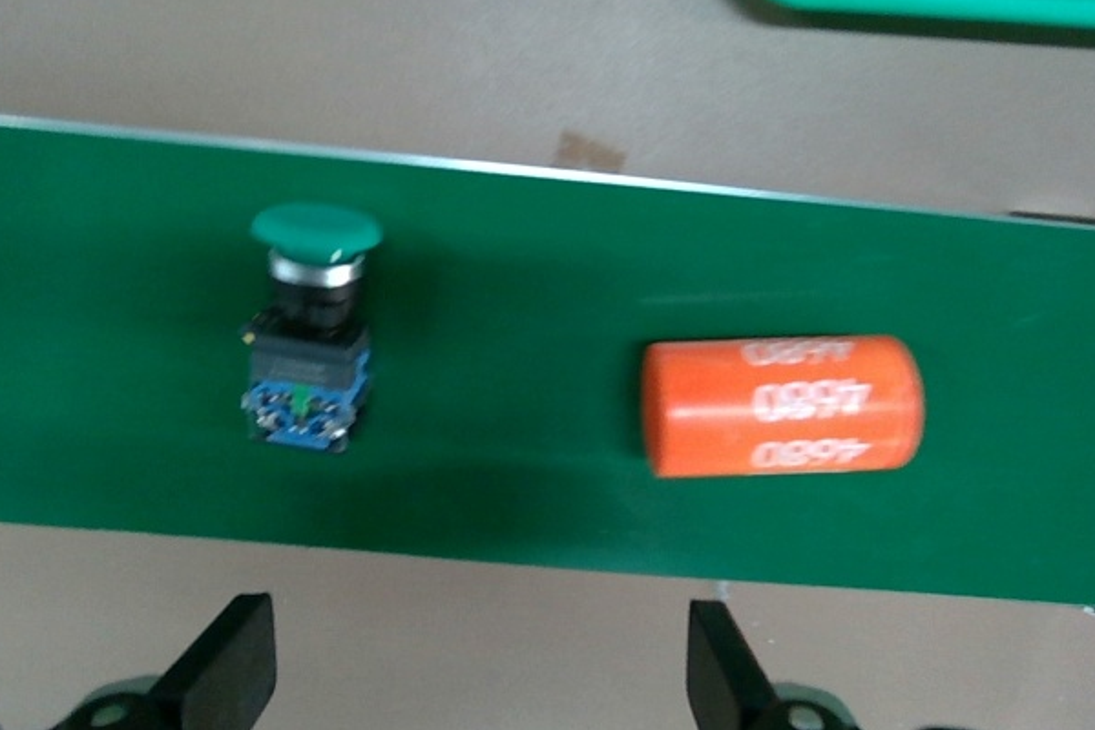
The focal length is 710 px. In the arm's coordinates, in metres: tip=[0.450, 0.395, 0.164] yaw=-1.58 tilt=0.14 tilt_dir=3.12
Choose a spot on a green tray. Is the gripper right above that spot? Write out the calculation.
Green tray: at (104, 265)
Going straight down, the gripper lands at: (502, 452)
Offset right in the picture ≈ -0.135 m
Offset up in the picture ≈ 0.071 m
Picture right, in the arm's axes = (cos(yaw), sin(yaw)) = (cos(-1.58), sin(-1.58)) = (-0.009, -1.000)
Picture up, in the arm's axes = (-sin(yaw), cos(yaw)) = (1.000, -0.009)
Move = offset right · picture right + offset up · picture up = -0.135 · (-0.009, -1.000) + 0.071 · (1.000, -0.009) = (0.072, 0.134) m
Goal = tip + move = (0.450, 0.395) + (0.072, 0.134) = (0.522, 0.529) m
Length of the move = √(0.072² + 0.134²) = 0.152 m
Lined up (within 0.02 m)? 0.152 ≥ 0.02, so no
